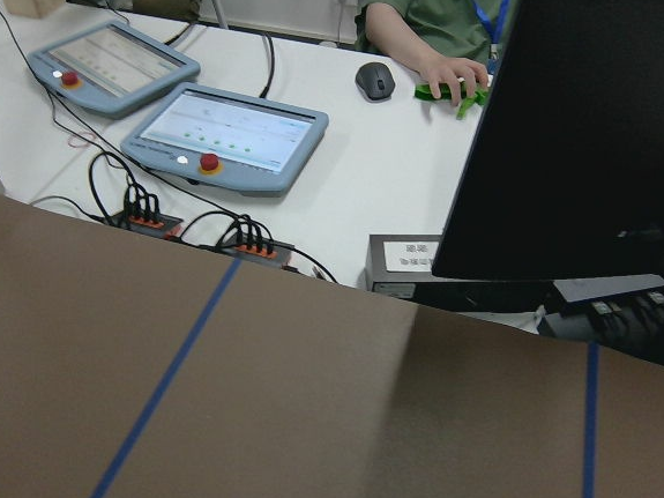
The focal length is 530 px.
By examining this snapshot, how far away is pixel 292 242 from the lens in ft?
2.523

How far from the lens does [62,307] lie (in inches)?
22.36

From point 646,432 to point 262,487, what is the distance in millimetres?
358

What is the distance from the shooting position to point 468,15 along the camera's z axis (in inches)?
46.34

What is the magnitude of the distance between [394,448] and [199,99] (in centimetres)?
72.3

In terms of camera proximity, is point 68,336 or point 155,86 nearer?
point 68,336

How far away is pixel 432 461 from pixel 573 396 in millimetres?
159

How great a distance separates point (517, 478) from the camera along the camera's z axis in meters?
0.468

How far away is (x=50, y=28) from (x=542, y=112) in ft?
3.730

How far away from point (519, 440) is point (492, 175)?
247 millimetres

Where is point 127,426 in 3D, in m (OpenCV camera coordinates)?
(-0.186, 0.162, 0.489)

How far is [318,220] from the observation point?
802mm

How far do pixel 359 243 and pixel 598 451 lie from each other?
1.320 feet

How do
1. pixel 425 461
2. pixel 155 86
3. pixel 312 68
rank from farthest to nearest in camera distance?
pixel 312 68 > pixel 155 86 > pixel 425 461

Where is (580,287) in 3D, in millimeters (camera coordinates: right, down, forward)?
(283, 43, 606)

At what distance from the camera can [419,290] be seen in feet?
2.141

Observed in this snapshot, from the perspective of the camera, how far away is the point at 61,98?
0.979 metres

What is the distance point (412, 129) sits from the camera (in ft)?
3.145

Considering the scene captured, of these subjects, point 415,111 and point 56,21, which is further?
point 56,21

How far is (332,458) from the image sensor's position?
47.6 centimetres

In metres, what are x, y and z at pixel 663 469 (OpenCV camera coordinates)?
(0.297, 0.198, 0.476)

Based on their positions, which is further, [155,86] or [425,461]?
[155,86]

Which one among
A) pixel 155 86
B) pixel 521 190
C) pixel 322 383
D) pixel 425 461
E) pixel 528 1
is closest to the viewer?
pixel 528 1
